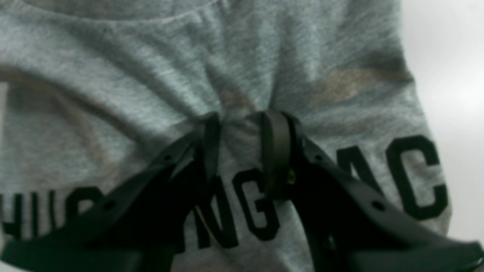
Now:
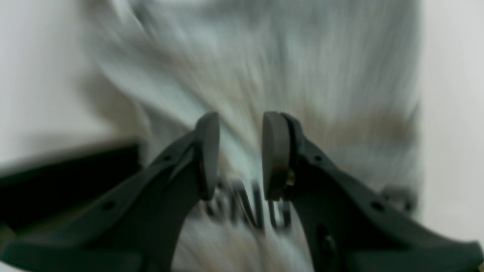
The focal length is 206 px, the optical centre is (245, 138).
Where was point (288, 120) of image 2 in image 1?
on the gripper
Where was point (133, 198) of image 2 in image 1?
on the gripper
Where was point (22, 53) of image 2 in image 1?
out of view
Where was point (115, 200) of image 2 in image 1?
on the gripper
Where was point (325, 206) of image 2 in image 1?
on the gripper
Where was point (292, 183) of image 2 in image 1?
on the gripper
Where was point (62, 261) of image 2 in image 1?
on the gripper
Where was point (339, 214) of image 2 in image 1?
on the gripper
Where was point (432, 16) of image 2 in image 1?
out of view
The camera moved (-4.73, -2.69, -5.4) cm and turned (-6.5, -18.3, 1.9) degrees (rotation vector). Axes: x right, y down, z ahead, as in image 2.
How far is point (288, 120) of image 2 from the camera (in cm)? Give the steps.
Same point in image 1: it moves with the camera, so can't triangulate
Depth by eye ≈ 9.6 cm
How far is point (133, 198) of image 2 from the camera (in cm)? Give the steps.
Same point in image 1: it moves with the camera, so can't triangulate
Depth by eye ≈ 6.3 cm
